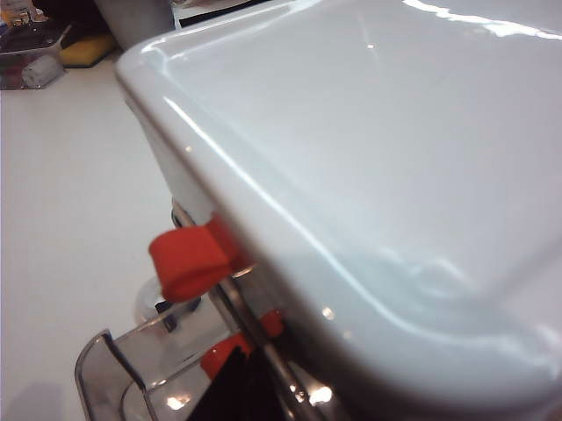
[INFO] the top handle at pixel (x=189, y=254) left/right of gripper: Left
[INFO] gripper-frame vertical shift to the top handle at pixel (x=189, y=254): 1 inch up
